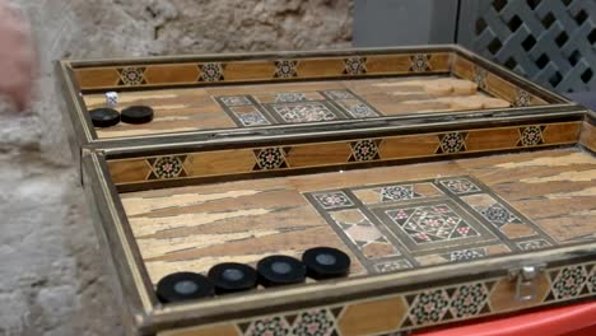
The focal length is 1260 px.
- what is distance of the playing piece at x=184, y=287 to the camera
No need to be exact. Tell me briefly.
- Maybe 0.69m.
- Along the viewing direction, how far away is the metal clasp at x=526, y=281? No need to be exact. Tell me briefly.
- 0.71m or so.
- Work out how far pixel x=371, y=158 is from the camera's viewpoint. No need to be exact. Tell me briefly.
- Approximately 0.87m.
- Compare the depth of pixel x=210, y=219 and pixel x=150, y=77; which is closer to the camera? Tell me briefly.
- pixel x=210, y=219
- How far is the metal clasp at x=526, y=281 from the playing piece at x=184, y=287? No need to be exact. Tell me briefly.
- ~0.19m
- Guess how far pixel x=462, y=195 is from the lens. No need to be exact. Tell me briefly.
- 0.84m from the camera.
